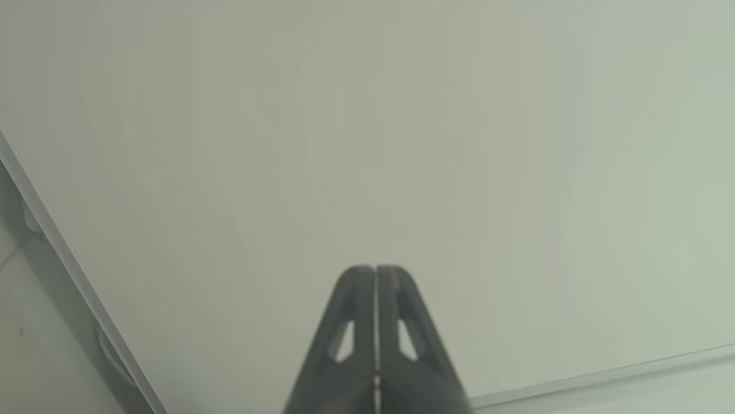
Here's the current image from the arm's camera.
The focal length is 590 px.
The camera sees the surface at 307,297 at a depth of 88 centimeters.
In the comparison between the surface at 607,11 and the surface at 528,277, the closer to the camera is the surface at 607,11.
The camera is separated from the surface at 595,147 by 78 centimeters.
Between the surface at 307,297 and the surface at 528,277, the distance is 33 centimeters.
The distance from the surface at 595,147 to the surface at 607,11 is 18 centimeters.
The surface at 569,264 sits 87 centimeters from the camera.
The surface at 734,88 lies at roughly 73 centimeters from the camera.
